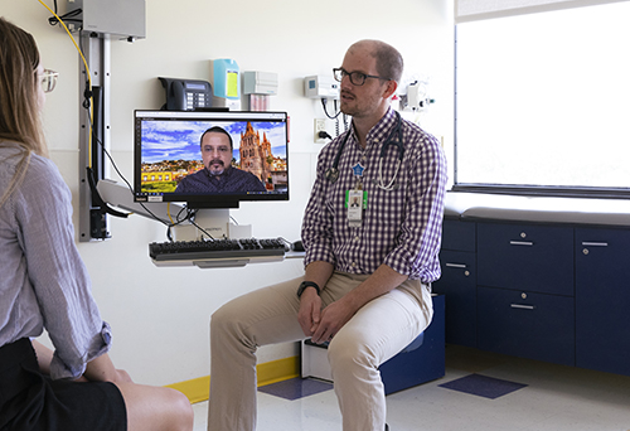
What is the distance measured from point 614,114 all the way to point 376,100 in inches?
82.4

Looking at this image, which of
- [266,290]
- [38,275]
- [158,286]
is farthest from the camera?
[158,286]

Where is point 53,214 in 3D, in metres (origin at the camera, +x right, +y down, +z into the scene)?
(-0.44, 0.00, 1.21)

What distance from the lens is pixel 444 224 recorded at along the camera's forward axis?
3513 millimetres

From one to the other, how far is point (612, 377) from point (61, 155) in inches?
105

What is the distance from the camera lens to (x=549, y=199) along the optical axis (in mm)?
3602

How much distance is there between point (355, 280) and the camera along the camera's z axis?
83.2 inches

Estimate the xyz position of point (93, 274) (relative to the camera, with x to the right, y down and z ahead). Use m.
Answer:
(-0.85, 0.23, 2.77)

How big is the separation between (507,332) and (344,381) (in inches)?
68.8

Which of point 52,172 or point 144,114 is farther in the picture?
point 144,114

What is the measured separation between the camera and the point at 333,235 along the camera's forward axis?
2.24 metres

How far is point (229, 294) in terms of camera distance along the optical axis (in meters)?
3.25

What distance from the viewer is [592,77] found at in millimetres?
3768

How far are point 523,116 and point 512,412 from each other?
183 centimetres

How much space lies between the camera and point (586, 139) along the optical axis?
12.5 ft

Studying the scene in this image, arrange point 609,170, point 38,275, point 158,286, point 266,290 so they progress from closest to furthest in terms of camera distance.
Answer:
point 38,275 → point 266,290 → point 158,286 → point 609,170

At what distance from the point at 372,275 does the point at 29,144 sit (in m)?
1.04

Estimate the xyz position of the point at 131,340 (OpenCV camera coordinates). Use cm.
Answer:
(-74, 50, 289)

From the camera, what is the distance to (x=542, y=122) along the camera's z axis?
3986mm

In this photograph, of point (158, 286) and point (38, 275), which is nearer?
point (38, 275)

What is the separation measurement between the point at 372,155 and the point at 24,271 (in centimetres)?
117

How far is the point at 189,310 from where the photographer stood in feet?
10.2
